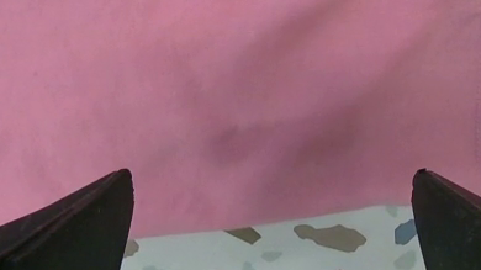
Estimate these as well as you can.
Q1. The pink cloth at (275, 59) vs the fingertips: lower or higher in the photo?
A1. higher

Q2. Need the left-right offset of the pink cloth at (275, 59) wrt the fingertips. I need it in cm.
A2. 0.1 right

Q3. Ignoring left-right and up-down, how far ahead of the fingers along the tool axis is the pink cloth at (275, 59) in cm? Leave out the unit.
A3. 6.0

